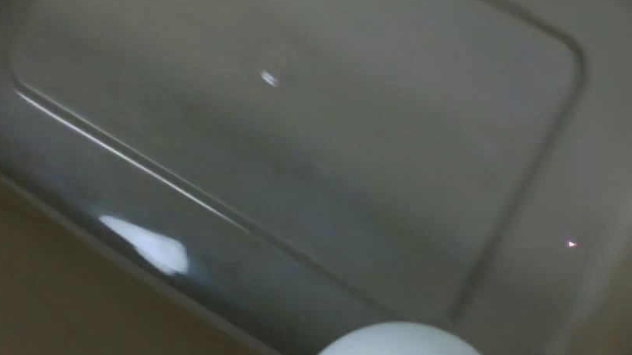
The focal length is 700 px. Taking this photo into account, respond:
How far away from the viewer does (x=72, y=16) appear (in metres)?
0.25

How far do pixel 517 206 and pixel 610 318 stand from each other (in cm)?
4.3

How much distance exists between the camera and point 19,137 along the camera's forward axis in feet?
0.82

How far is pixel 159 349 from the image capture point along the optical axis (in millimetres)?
205

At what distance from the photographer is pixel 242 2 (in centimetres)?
23.4

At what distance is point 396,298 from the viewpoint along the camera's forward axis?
21.6 cm

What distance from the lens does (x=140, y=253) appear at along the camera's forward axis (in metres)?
0.24

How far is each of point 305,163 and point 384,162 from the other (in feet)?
0.08

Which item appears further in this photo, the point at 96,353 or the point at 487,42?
the point at 487,42

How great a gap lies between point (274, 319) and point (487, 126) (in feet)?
0.30

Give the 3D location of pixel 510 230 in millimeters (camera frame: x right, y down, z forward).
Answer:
(59, 16, 208)

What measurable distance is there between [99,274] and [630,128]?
0.553ft

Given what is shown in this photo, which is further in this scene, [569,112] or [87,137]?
[87,137]

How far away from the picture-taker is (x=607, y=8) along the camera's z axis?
20.6cm

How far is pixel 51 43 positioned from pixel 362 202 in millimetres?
119

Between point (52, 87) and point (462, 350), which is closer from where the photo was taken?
point (462, 350)

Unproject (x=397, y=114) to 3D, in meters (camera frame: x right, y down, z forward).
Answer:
(0.025, -0.020, 0.219)

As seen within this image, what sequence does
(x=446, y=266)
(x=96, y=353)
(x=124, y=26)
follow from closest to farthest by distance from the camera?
(x=96, y=353), (x=446, y=266), (x=124, y=26)

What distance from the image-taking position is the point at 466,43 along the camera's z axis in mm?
215

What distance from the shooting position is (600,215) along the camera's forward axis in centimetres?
20.2

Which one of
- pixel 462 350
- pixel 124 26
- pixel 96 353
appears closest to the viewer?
pixel 462 350

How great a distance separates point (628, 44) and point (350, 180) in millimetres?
92

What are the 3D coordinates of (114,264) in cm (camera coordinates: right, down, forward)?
(-6.6, 2.9, 23.6)
